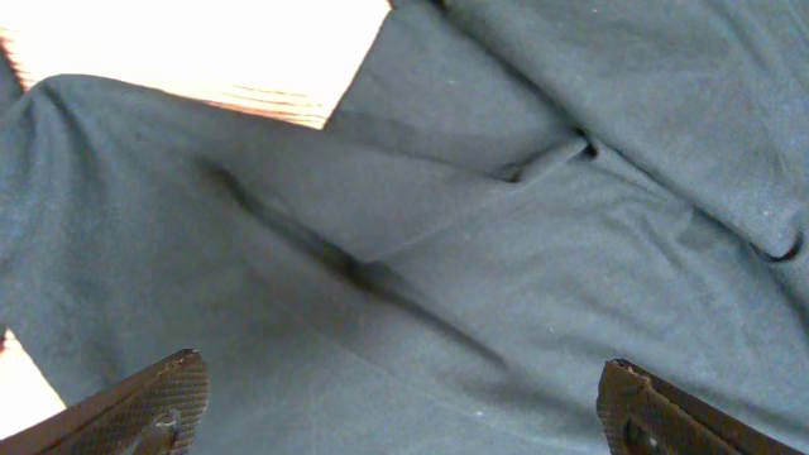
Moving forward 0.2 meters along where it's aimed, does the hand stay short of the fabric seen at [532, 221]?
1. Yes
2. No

2

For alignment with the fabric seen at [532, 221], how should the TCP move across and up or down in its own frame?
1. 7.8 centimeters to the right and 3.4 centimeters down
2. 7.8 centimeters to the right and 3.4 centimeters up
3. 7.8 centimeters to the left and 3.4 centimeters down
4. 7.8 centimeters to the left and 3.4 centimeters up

1

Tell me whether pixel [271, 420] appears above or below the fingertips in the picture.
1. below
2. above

1

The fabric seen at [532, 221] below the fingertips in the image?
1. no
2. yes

1

